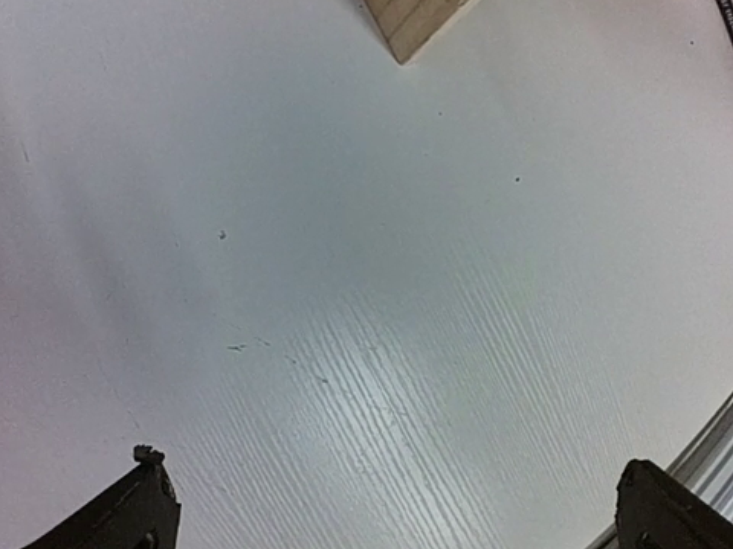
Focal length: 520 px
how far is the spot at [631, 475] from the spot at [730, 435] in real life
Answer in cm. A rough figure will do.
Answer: 45 cm
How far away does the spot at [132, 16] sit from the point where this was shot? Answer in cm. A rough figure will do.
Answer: 27 cm
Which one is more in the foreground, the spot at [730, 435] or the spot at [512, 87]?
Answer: the spot at [512, 87]
